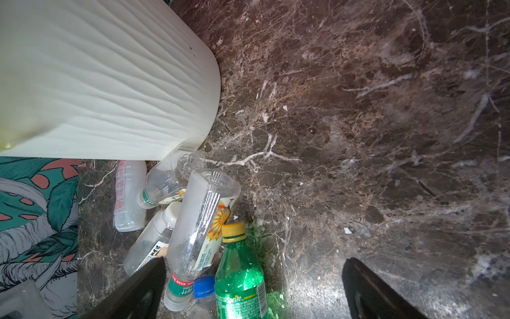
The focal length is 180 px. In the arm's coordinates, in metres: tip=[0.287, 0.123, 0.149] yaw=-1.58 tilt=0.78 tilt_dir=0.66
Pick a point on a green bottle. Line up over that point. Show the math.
Green bottle: at (239, 287)
Spot straight below the gripper: (315, 223)
Gap right in the picture ≈ -0.071 m
Gap up in the picture ≈ -0.064 m
Picture right, in the arm's axes = (cos(yaw), sin(yaw)) = (cos(-1.58), sin(-1.58)) = (-0.009, -1.000)
Picture up, in the arm's axes = (-sin(yaw), cos(yaw)) = (1.000, -0.009)
Move = gap right × picture right + gap up × picture up = -0.071 × (-0.009, -1.000) + (-0.064) × (1.000, -0.009) = (-0.063, 0.072) m
New position = tip + move = (0.287, 0.123) + (-0.063, 0.072) = (0.224, 0.195) m
Length of the move = √((-0.063)² + 0.072²) = 0.096 m
Lined up before moving (within 0.02 m)? 0.096 ≥ 0.02, so no
